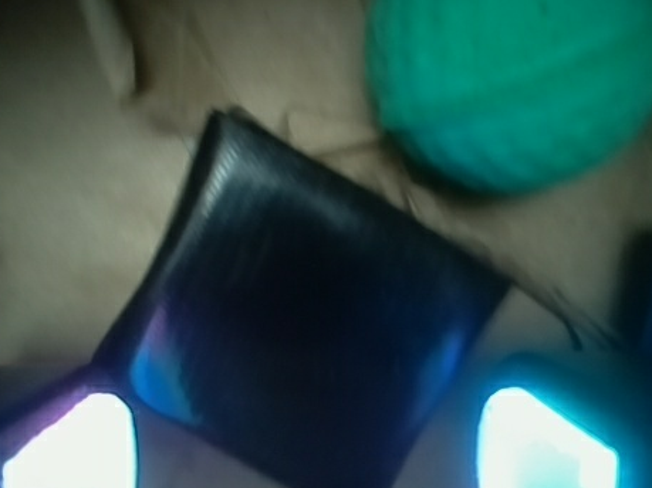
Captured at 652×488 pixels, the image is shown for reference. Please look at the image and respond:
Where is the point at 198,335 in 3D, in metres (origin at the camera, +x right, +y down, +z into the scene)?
(-0.017, 0.012, 0.062)

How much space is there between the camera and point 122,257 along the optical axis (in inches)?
3.19

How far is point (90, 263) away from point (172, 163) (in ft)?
0.075

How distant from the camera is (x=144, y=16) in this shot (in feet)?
0.265

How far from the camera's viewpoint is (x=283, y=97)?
0.276ft

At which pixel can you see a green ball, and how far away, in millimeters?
(520, 41), 54 millimeters

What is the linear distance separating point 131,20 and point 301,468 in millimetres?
80

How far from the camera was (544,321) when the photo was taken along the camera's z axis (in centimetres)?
9.0

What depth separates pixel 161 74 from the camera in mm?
81

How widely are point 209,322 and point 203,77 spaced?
0.151 feet

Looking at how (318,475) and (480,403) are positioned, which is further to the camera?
(480,403)

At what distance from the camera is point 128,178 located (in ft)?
0.267

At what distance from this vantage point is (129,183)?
0.081m

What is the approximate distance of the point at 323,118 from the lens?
0.276 ft

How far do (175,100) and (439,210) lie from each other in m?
0.051

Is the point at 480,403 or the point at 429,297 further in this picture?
the point at 480,403

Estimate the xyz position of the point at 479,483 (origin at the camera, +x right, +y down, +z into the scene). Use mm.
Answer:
(29, 45, 88)

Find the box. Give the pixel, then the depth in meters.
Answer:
[306, 361], 0.063 meters
